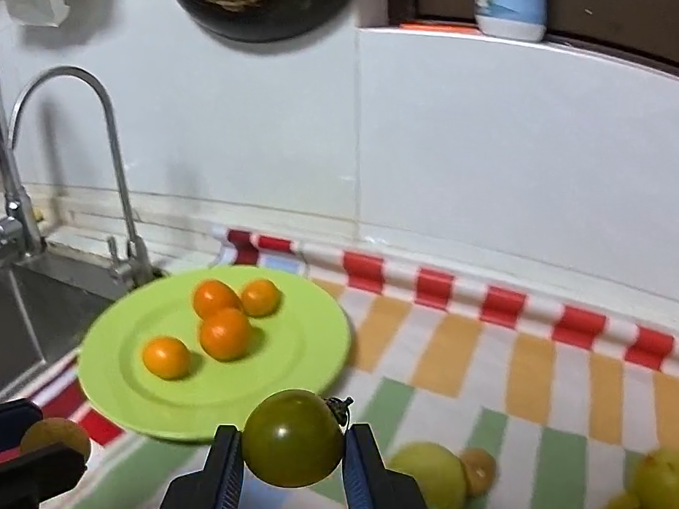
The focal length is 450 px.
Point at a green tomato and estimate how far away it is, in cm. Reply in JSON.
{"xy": [295, 448], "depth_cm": 11.1}
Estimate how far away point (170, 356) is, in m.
0.320
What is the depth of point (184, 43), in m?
0.408
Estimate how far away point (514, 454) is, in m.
0.262
